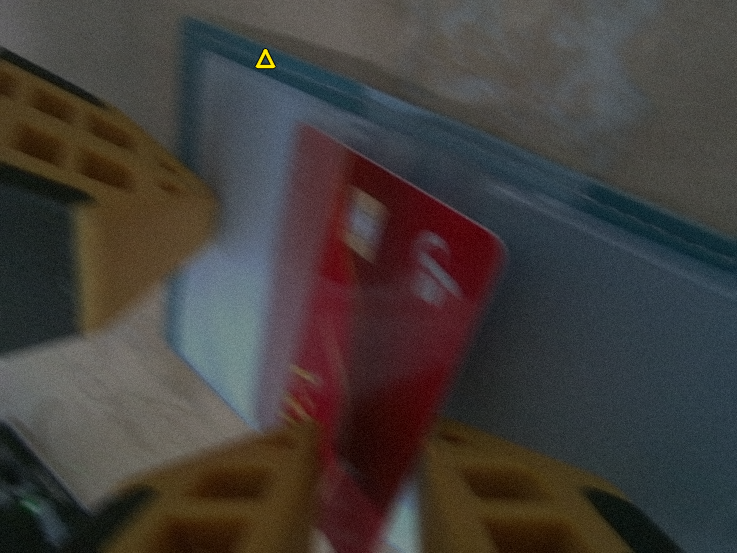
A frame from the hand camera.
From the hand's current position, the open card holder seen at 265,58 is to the left.
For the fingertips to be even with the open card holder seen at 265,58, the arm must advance 4.1cm.
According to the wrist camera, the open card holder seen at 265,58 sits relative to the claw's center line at 7.0cm up.
